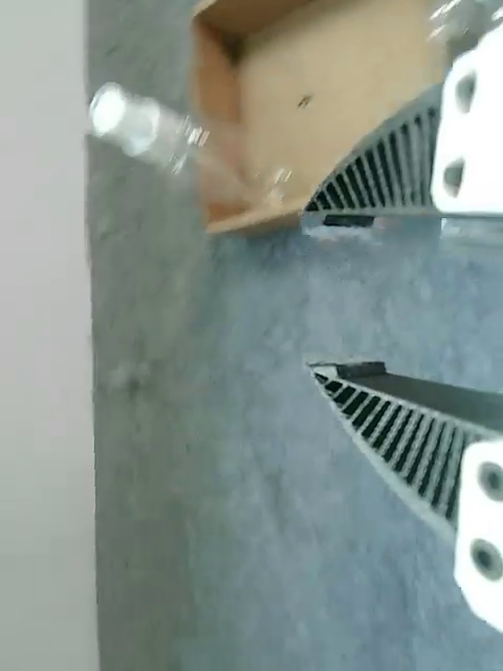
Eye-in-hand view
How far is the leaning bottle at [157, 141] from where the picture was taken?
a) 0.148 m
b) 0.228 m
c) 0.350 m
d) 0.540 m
b

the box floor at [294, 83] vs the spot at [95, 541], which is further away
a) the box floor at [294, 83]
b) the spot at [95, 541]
b

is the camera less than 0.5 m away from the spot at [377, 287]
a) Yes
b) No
a

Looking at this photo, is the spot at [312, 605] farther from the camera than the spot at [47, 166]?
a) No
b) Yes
a

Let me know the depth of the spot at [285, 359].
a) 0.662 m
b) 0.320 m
b

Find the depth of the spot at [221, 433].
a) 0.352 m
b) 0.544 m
a

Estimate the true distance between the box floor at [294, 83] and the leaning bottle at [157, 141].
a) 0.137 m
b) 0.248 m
a

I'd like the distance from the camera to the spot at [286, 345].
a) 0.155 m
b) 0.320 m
b

